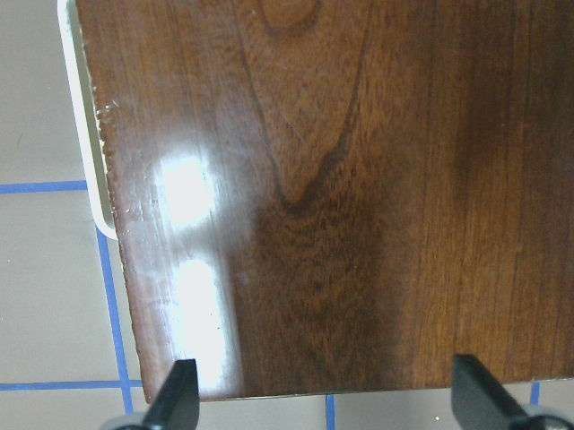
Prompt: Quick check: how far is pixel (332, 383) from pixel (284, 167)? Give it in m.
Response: 0.133 m

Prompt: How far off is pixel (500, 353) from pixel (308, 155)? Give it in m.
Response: 0.162 m

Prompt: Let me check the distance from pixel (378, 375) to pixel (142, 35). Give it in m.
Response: 0.227 m

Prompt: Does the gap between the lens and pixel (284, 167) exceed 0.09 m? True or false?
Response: true

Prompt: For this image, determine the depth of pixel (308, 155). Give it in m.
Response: 0.218 m

